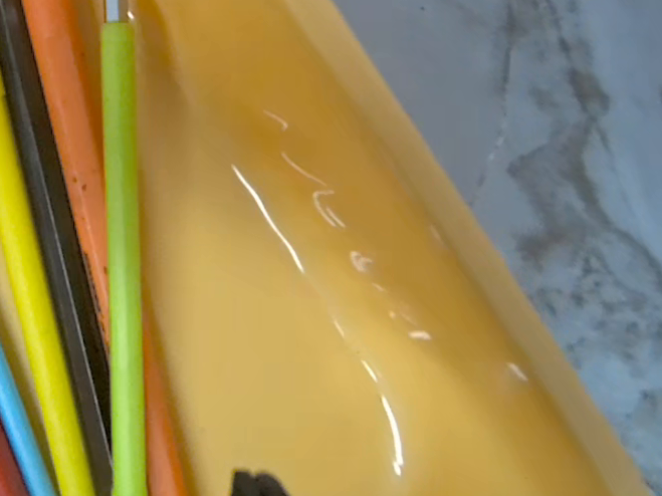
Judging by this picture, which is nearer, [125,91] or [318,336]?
[125,91]

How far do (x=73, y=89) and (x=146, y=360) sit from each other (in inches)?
2.43

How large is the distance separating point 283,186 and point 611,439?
7.3 cm

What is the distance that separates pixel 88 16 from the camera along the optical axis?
0.464 ft

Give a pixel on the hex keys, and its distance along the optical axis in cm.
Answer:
[24,257], 14.3 cm

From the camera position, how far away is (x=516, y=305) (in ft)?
0.405

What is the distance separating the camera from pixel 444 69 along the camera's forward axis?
0.185 metres

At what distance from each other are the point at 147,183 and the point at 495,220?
0.091 metres

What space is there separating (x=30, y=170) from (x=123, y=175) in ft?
0.071

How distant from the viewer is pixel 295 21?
0.102m

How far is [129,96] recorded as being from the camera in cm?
14.2

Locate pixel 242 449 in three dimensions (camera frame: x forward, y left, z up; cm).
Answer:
(17.9, 2.3, -4.6)

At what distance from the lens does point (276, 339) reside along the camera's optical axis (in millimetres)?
176

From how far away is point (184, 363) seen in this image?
0.556 ft

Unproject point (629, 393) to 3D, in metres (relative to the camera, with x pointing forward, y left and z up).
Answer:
(0.223, -0.071, -0.032)

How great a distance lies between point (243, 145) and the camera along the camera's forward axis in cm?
16.2

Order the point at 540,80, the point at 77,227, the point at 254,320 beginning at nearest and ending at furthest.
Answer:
the point at 77,227, the point at 254,320, the point at 540,80

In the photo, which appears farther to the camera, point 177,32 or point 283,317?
point 283,317
